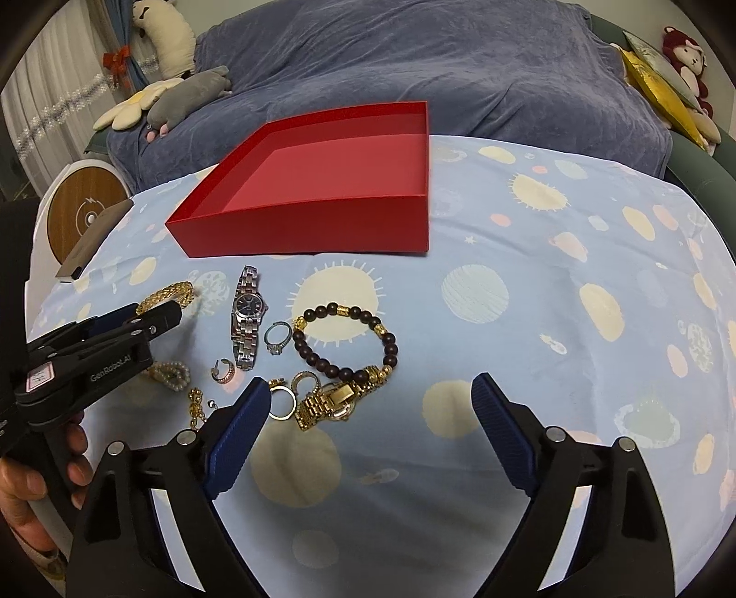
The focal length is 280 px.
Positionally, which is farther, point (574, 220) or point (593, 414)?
point (574, 220)

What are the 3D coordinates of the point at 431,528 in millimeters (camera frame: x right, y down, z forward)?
(30, 110, 100)

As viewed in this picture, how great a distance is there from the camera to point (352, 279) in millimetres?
200

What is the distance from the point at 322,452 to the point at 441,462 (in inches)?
2.42

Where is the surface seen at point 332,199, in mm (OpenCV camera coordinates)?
(-23, -64, 173)

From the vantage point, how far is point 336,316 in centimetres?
18.5

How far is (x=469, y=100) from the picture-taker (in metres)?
0.584

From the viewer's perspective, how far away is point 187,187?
0.368 metres

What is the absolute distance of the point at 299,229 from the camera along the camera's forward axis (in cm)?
20.0

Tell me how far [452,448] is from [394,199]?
145mm

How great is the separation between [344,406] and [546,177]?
1.021ft

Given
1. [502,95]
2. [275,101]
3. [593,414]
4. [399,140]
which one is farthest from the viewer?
[275,101]

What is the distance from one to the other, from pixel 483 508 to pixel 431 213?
0.219 m

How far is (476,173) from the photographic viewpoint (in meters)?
0.266

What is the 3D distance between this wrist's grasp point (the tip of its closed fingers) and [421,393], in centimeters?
3.6

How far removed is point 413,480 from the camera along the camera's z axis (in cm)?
11.8

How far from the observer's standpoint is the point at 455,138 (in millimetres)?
322

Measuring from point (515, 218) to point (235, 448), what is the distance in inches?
9.97

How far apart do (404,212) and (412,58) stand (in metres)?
0.998

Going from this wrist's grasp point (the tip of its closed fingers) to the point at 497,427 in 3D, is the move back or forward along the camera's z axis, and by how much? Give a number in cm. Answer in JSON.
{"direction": "back", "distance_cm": 4.3}

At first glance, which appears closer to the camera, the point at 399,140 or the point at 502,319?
the point at 502,319

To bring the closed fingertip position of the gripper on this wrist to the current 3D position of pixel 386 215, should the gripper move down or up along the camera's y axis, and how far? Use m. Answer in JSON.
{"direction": "up", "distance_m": 0.090}

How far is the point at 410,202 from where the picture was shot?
166 mm

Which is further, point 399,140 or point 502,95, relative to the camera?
point 502,95

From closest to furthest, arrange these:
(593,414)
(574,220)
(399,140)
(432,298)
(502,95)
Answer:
(593,414) → (432,298) → (574,220) → (399,140) → (502,95)

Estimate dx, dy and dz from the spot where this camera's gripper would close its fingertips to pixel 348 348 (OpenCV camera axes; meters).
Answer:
(-0.013, -0.007, 0.040)

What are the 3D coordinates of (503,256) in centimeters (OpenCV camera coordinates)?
(10.2, -3.2, 19.4)
